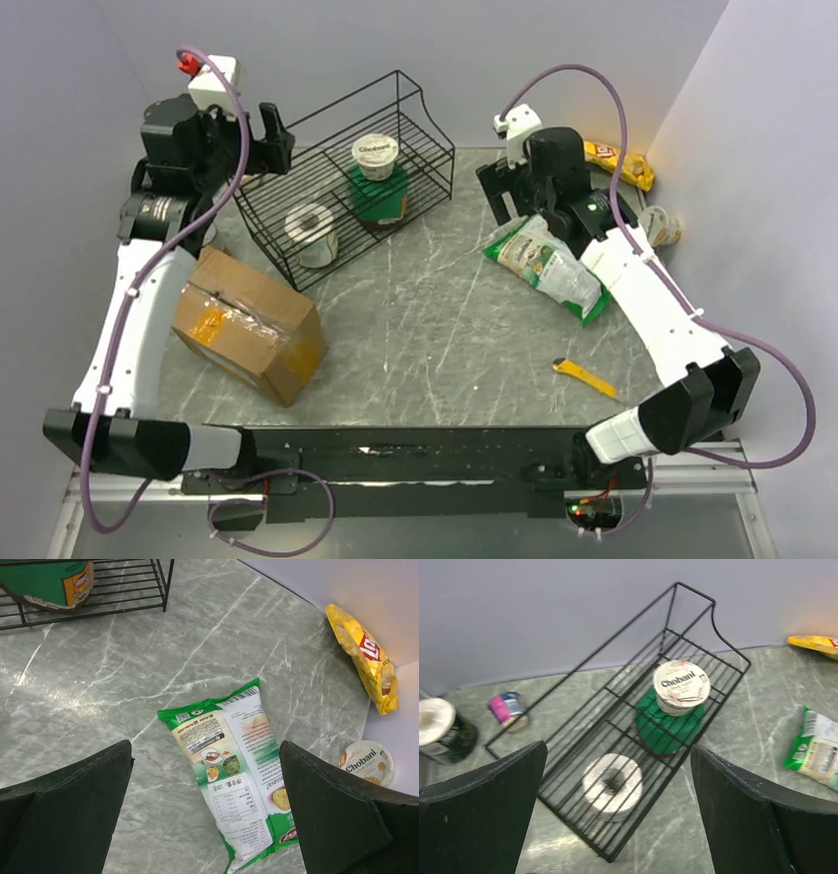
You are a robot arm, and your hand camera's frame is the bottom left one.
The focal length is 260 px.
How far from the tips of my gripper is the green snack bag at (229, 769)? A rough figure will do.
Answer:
roughly 22 cm
